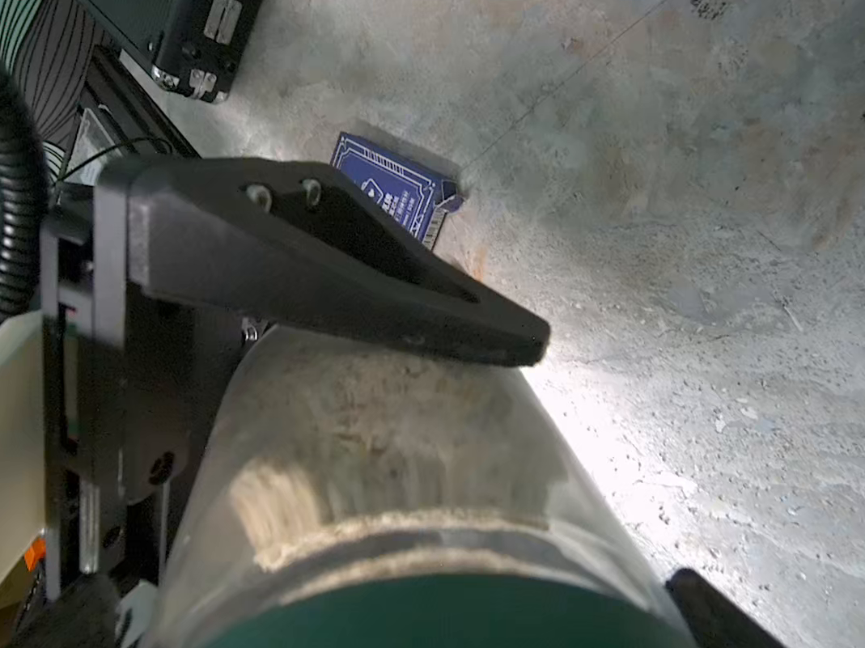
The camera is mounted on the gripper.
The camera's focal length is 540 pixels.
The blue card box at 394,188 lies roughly 26.8 cm from the fingertips.
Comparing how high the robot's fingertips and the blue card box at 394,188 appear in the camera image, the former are lower.
